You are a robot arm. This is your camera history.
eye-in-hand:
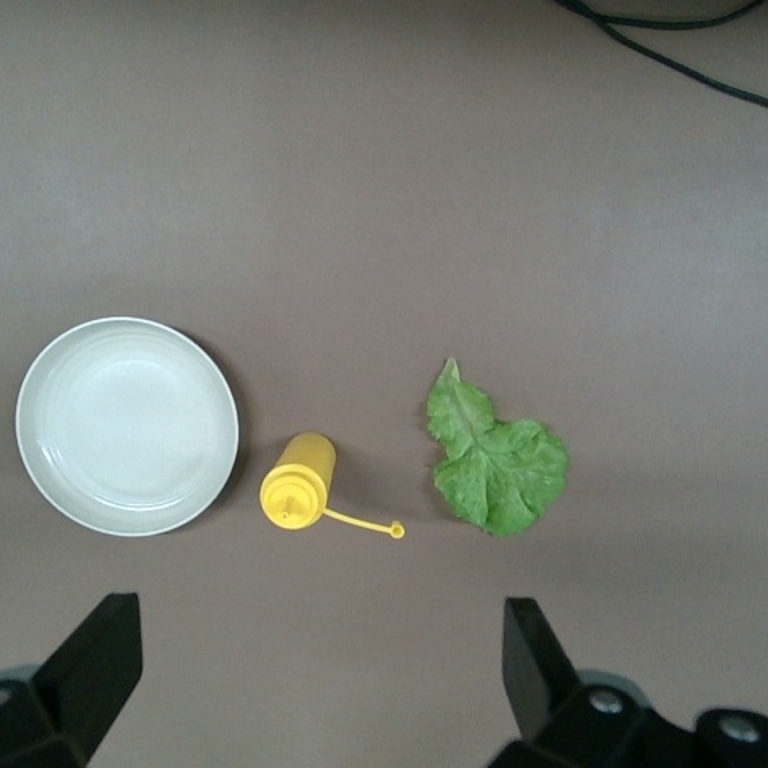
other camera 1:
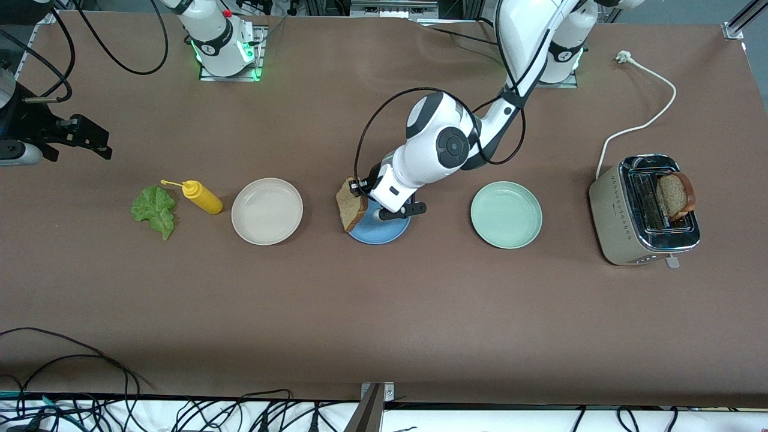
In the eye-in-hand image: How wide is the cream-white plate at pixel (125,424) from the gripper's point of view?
19.9 cm

